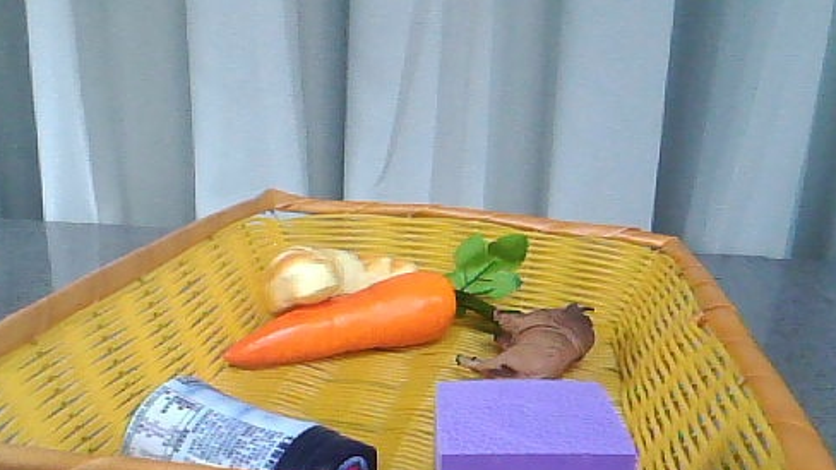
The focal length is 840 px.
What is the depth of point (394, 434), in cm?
39.7
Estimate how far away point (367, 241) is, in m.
0.567
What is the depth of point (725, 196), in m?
0.738
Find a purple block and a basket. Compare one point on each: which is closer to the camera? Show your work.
Purple block: at (545, 445), depth ≈ 26.1 cm
Basket: at (5, 427), depth ≈ 29.3 cm
Comparison: 26.1 < 29.3
Closer: purple block
